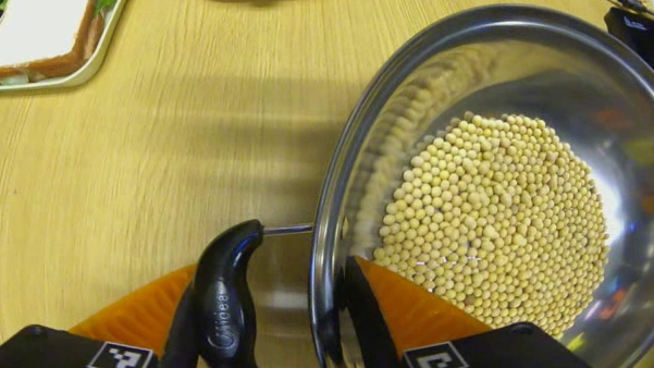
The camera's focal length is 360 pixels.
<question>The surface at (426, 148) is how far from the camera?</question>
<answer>190 millimeters.</answer>
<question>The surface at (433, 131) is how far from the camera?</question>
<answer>189 millimeters.</answer>
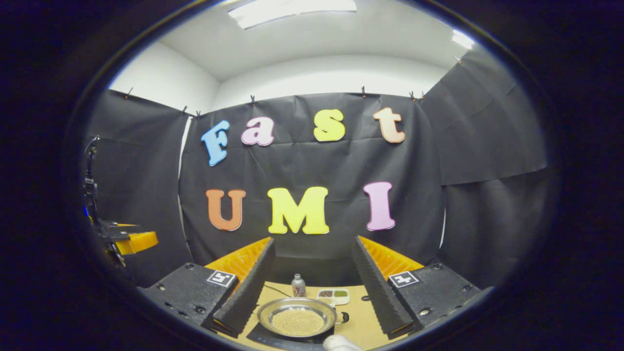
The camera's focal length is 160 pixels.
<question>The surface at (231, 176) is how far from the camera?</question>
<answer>953 millimeters.</answer>
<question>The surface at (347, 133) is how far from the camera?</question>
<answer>965 millimeters.</answer>
